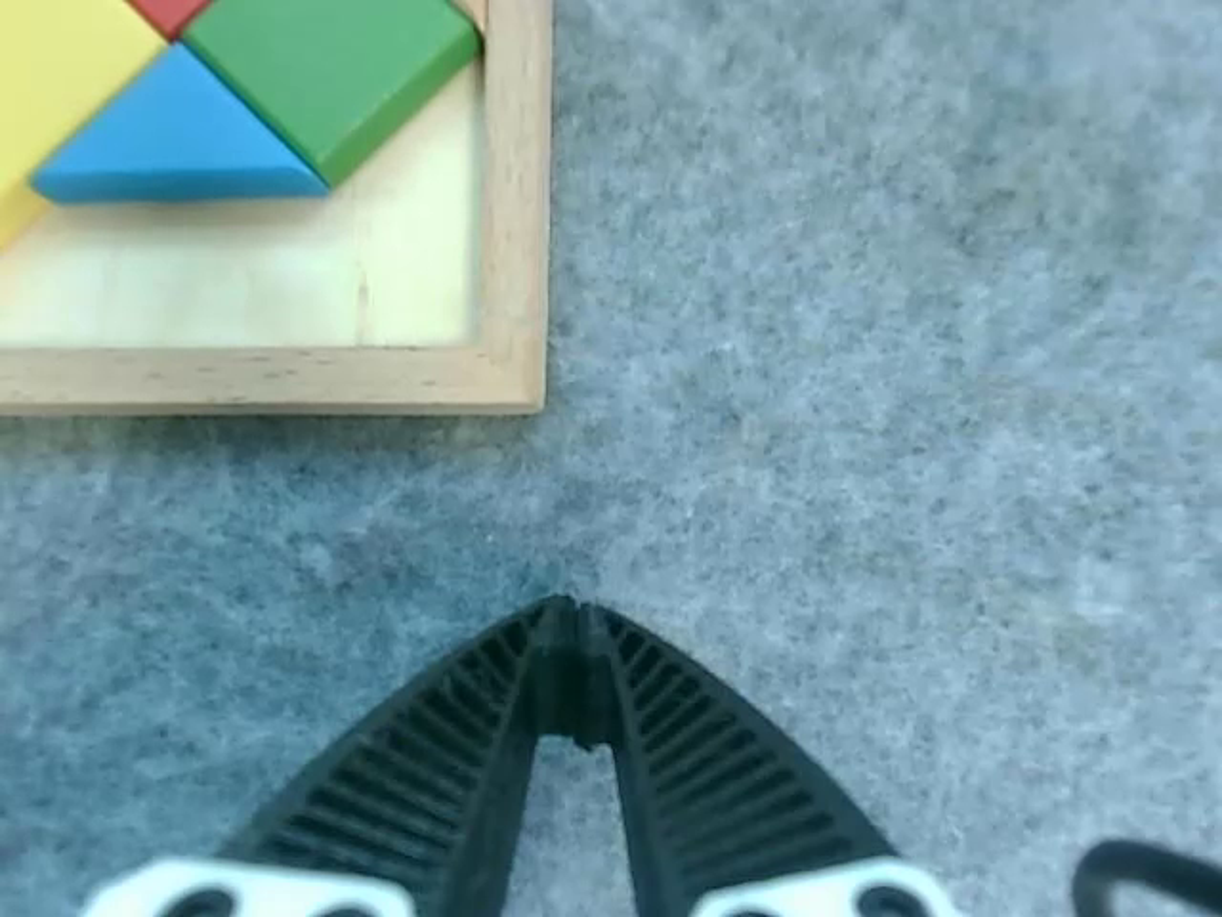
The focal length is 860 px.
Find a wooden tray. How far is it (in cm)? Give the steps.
Position in the image: (392, 297)
Edge pixels: (104, 207), (547, 207)
Size in the image = 547 - 104 = 443 px
True size: about 7.6 cm
Depth = focal length * true size / size in the image = 860 * 7.6 / 443 = 14.8 cm
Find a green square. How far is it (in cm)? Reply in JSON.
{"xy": [333, 71], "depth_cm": 13.9}
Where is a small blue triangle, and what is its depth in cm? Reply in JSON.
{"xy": [176, 138], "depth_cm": 13.8}
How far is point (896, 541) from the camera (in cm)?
13.6
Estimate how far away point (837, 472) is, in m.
0.138
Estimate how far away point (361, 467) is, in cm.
14.0
